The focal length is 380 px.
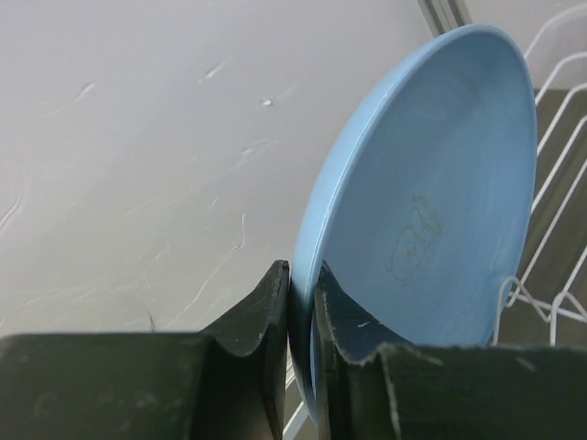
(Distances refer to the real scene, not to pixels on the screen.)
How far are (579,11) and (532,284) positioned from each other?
24.8 cm

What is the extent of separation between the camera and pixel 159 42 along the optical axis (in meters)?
0.306

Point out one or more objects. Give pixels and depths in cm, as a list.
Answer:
- light blue plate (437, 200): 20.1 cm

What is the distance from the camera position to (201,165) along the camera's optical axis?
1.162 feet

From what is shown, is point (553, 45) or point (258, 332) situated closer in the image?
point (258, 332)

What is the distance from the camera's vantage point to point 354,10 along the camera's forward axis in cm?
37.2

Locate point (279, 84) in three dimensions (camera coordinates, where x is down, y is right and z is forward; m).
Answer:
(-0.132, -0.014, 0.362)

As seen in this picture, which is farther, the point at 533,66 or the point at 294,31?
the point at 533,66

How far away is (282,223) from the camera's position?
1.357 feet

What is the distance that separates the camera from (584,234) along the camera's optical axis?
292mm

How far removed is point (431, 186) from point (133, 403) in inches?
7.38

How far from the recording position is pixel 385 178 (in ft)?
0.552

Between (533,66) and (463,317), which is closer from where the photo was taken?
(463,317)

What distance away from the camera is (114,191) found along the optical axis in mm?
327

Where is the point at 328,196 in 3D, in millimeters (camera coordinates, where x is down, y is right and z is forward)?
(-7, 11, 116)

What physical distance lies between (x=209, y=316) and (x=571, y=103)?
0.436 metres

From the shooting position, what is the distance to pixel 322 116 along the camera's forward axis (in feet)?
1.293

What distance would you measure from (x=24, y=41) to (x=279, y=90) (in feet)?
0.667
